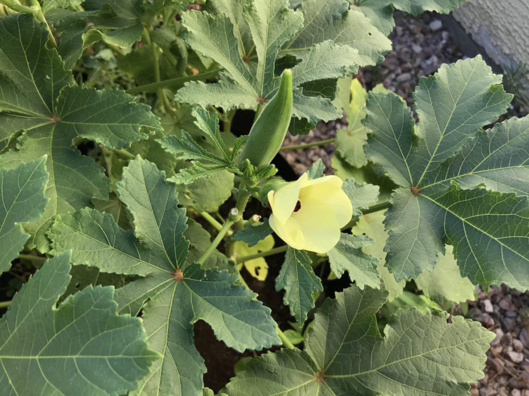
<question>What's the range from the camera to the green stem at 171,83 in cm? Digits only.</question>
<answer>70.3</answer>
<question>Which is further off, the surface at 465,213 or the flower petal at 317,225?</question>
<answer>surface at 465,213</answer>
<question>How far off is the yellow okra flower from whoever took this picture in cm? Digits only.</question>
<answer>52.1</answer>
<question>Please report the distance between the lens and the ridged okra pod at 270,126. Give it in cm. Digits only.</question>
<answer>55.7</answer>
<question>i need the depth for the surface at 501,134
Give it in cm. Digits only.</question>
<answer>63.1</answer>
